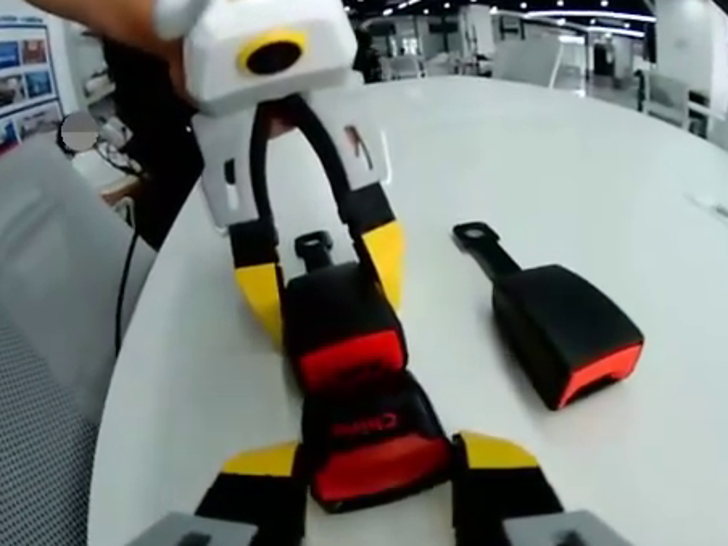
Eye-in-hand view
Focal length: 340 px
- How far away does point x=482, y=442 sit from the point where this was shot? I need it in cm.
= 9.5
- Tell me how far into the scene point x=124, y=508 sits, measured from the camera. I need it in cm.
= 10.0
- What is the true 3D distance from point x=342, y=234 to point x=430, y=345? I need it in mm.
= 133
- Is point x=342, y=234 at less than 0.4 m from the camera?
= Yes
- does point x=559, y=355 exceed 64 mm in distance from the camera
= Yes
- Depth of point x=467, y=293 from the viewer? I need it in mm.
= 192
